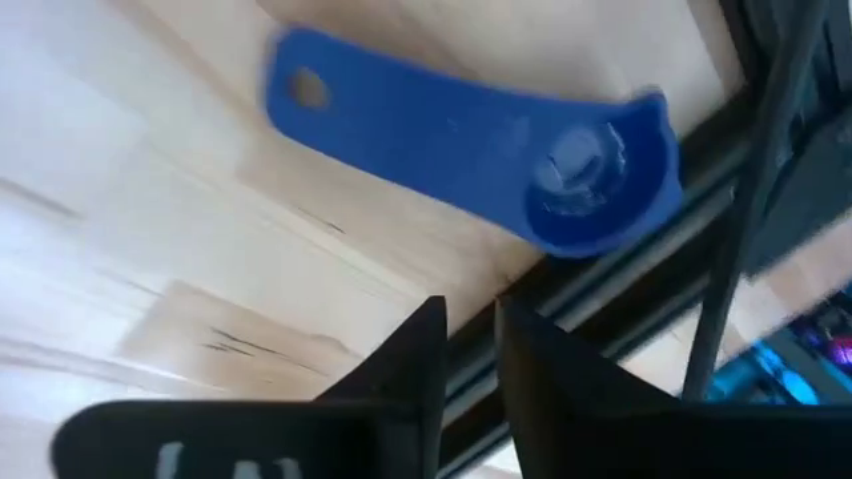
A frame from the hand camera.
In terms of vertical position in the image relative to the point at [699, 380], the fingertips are further up.
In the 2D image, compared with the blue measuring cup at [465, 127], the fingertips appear lower.
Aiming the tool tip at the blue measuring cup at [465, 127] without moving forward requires 1 mm to the left and 44 mm up.
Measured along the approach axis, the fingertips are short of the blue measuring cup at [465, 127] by 27 mm.
